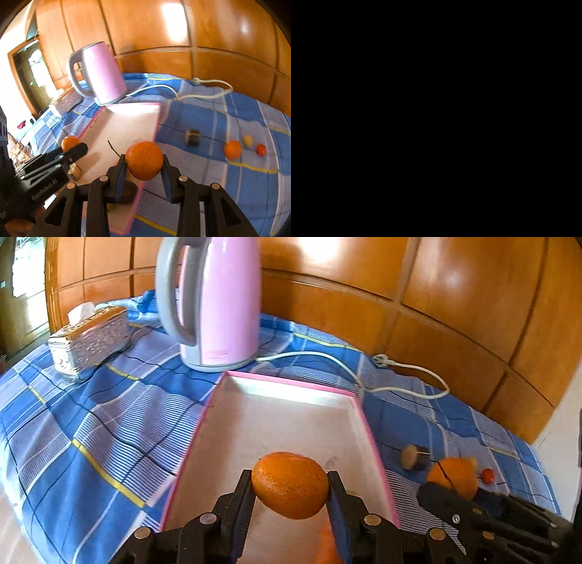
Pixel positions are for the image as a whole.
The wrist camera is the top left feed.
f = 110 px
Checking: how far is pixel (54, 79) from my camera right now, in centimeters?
I'd estimate 99.4 cm.
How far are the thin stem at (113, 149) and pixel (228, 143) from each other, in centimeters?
Somewhere around 24.0 cm.
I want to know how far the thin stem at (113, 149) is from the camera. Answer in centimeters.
23.2 cm from the camera.
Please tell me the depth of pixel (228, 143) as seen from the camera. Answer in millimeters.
Somewhere near 169 mm.
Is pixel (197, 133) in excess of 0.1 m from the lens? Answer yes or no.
Yes
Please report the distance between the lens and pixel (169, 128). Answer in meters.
That's 0.263 m.
